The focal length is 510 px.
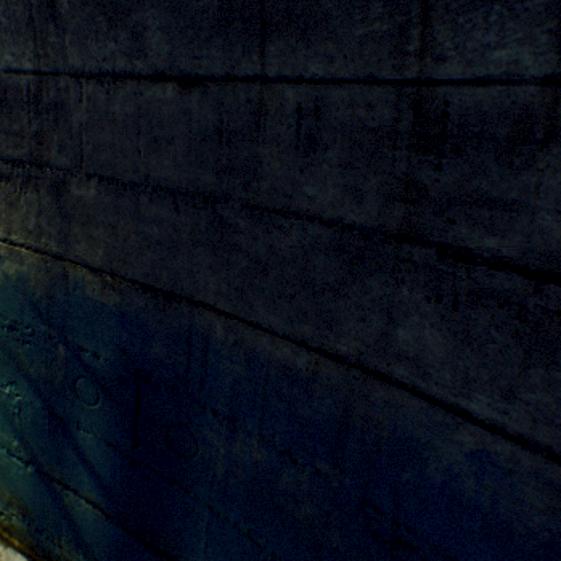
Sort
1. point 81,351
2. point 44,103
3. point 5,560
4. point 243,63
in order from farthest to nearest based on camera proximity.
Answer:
point 5,560
point 81,351
point 44,103
point 243,63

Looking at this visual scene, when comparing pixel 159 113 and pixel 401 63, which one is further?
pixel 159 113

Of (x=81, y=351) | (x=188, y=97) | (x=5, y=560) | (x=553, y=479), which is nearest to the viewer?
(x=553, y=479)

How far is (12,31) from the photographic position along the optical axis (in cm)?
171

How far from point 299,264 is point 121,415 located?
980 mm

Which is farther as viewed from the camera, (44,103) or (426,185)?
(44,103)

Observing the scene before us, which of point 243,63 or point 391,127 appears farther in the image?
point 243,63

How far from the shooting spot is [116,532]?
2.01 metres

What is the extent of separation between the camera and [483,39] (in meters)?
0.99

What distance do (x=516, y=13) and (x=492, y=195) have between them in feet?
1.06

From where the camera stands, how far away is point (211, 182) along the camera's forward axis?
1.50 metres

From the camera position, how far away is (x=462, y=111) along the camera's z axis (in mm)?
1055

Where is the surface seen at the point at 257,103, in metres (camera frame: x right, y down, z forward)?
(-0.07, -0.47, 1.35)

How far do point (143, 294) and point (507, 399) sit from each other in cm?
112

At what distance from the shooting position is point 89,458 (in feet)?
6.60

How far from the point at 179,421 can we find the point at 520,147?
4.26 feet

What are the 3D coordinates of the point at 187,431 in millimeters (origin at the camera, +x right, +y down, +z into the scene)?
(-322, 501, 1725)

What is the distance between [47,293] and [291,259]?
1.12 meters

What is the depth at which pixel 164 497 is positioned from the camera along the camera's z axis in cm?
184

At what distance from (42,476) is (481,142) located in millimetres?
2148

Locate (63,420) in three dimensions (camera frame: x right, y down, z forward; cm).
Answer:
(-90, 57, 205)

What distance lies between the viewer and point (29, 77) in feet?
5.76

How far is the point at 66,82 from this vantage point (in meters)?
1.69
